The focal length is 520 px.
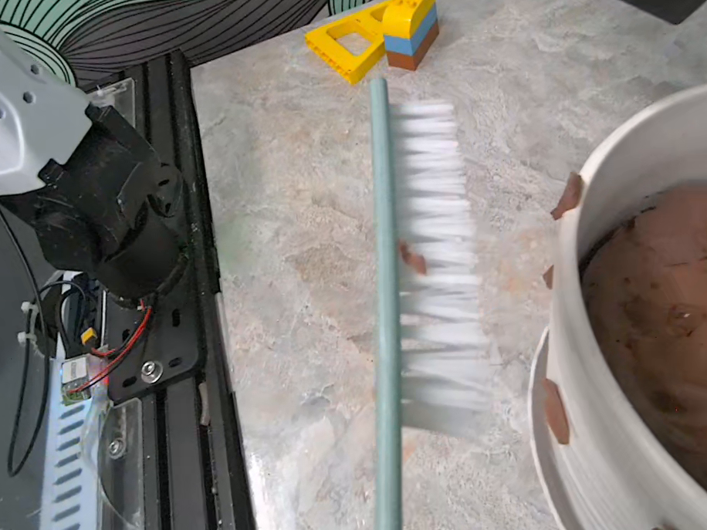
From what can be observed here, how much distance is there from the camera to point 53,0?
0.53m

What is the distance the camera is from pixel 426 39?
1.557ft

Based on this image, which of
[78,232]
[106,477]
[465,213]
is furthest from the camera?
[106,477]

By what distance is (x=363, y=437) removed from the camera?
0.35 metres

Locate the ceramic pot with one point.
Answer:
(613, 481)

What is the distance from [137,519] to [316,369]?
13.7cm

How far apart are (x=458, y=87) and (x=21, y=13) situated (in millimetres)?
463

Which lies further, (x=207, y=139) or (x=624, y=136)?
(x=207, y=139)

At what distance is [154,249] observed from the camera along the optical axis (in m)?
0.37

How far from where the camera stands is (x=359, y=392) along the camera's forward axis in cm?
35.7

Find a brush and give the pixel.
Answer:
[436, 254]

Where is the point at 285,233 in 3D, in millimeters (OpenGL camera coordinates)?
(-54, 26, -419)

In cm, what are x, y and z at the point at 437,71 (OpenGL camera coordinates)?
(7.9, 16.9, -46.3)

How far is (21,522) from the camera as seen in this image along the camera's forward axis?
1.209 ft

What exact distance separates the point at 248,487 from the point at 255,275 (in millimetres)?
135

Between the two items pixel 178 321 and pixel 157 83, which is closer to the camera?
pixel 178 321

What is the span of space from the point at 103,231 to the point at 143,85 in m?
0.31

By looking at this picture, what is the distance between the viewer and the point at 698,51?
406 millimetres

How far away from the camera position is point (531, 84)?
42.7cm
